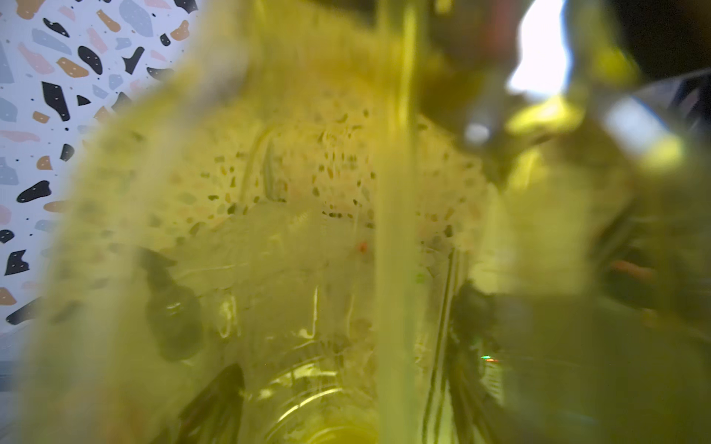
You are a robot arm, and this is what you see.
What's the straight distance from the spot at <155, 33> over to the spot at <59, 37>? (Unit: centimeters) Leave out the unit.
15.6
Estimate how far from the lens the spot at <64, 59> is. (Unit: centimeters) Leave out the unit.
43.4
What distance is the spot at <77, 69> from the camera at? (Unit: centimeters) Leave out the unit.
45.0
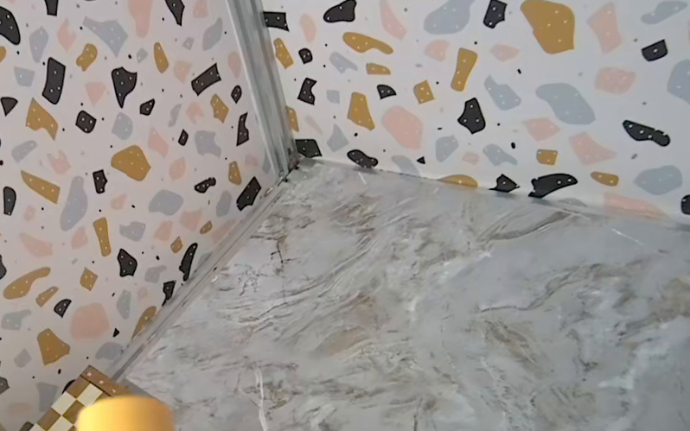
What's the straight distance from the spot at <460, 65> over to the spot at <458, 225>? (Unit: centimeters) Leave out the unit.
17.0
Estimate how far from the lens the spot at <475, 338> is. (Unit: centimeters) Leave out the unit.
64.9
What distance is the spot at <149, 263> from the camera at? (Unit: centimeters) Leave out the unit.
80.0
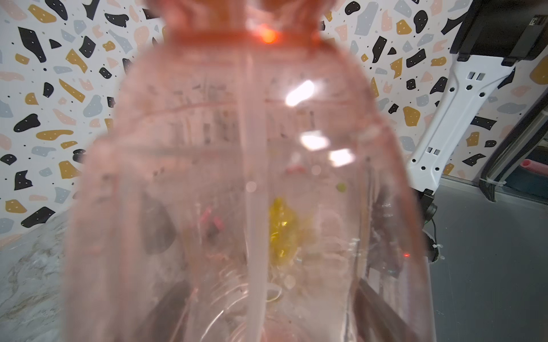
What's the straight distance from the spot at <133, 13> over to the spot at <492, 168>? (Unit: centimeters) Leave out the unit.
109.2
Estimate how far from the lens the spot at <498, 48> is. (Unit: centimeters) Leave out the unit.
25.1
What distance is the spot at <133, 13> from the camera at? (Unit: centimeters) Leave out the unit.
54.2
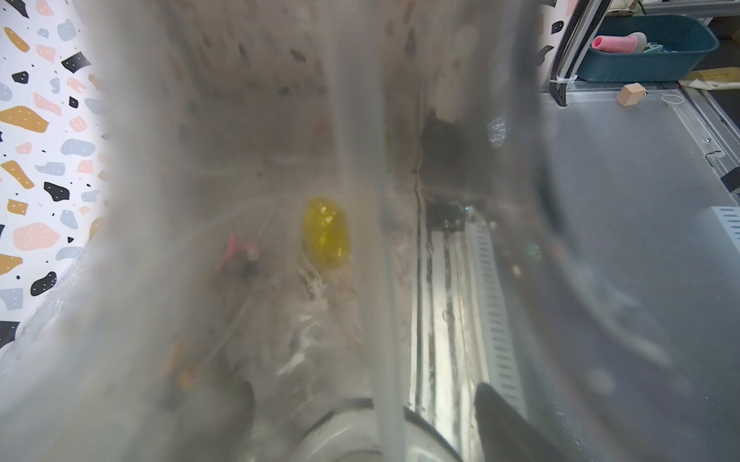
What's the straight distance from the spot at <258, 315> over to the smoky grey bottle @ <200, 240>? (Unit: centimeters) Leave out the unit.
21.5
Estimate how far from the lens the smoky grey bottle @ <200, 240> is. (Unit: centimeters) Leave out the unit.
52.1
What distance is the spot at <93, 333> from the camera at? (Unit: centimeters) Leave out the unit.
44.3
